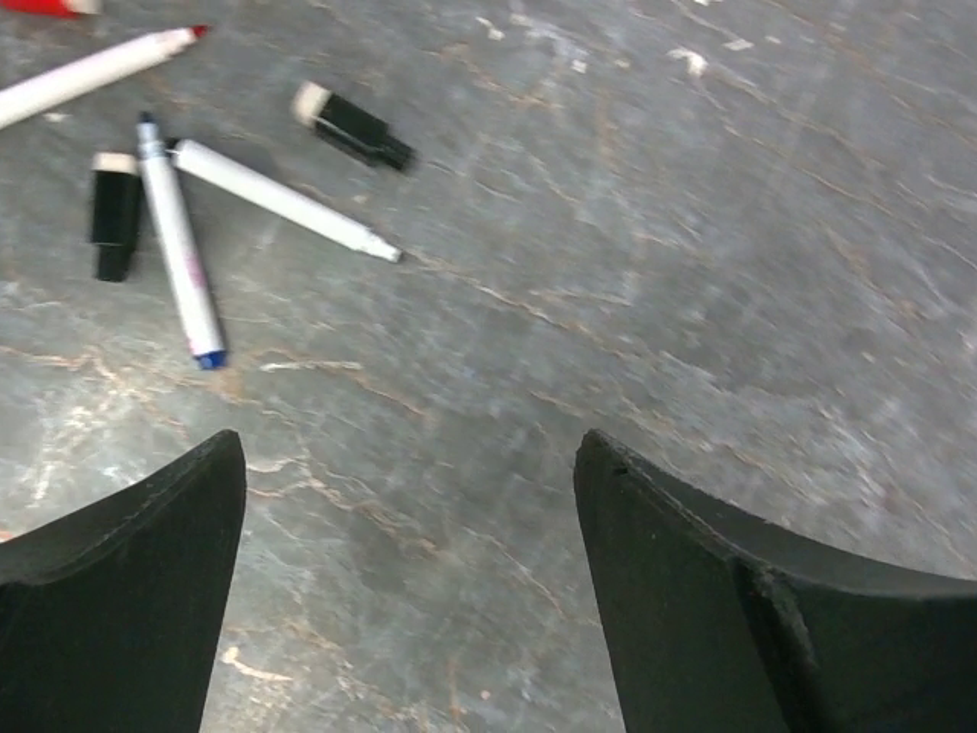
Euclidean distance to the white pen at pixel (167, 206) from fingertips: 12.2 centimeters.
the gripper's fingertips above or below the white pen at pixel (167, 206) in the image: Below.
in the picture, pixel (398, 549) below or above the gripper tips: Below.
